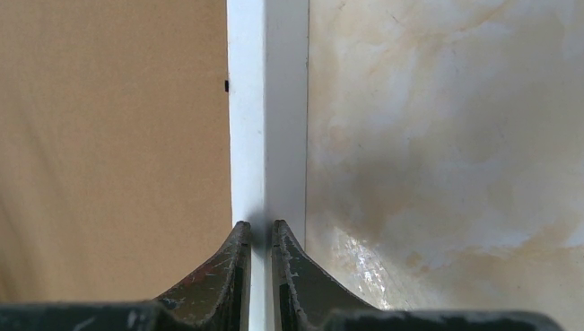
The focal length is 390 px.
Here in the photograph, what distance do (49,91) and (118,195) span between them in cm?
8.9

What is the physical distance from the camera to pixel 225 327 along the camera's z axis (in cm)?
6.9

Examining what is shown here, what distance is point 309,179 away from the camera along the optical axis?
0.522 ft

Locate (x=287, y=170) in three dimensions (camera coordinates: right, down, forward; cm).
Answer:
(-0.2, 0.2, 15.1)

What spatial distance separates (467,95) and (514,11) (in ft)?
0.080

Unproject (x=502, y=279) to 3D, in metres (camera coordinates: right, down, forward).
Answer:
(0.064, 0.035, 0.119)

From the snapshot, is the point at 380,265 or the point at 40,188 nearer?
the point at 380,265

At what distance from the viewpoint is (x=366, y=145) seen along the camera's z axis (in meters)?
0.141

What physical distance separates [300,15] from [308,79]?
23mm

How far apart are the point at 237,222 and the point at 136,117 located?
100 millimetres

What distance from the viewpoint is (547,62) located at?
0.345 feet

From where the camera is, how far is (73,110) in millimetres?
234

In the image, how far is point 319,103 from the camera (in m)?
0.151

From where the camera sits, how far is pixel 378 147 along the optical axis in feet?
0.454

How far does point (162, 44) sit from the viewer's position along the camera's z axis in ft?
0.608

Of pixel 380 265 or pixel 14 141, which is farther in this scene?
pixel 14 141

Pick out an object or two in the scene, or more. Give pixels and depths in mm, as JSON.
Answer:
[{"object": "cardboard", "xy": [90, 120], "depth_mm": 226}]
